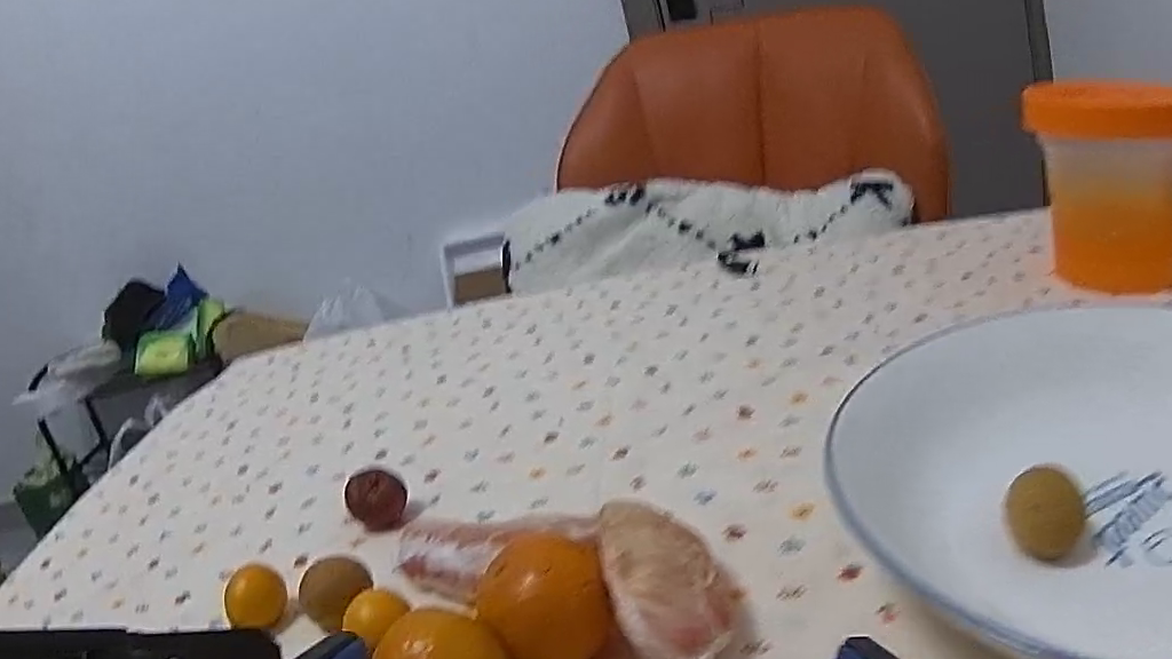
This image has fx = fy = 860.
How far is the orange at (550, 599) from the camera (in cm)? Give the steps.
Actual size ≈ 4.1 cm
Edges: (506, 545), (596, 655)
Size in pixels = √((596 − 506)² + (655 − 545)²) = 142 px
Distance = focal length × actual size / size in pixels = 860 × 4.1 / 142 = 24.8 cm
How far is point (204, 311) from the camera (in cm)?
177.3
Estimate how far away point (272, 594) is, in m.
0.294
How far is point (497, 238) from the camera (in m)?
1.757
